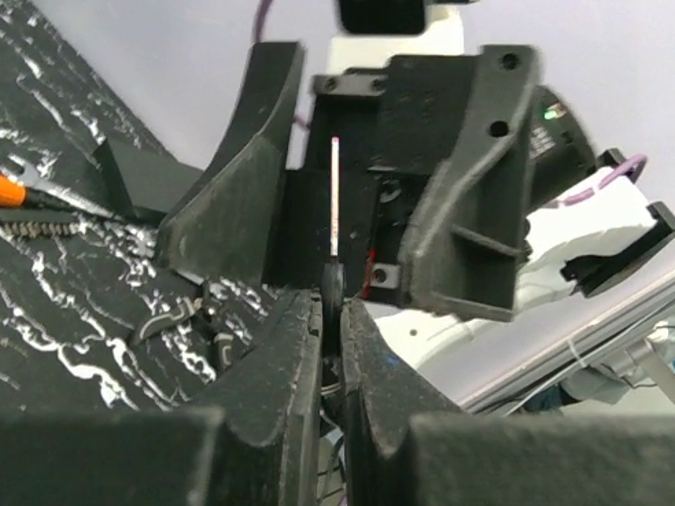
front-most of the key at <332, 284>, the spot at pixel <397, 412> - The spot at pixel <397, 412>.
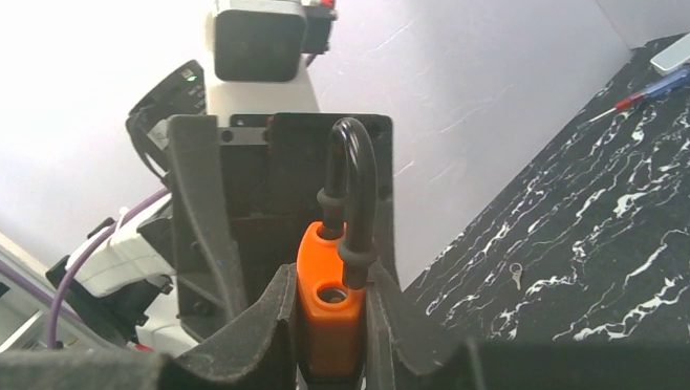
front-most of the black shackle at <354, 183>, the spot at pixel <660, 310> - The black shackle at <354, 183>.
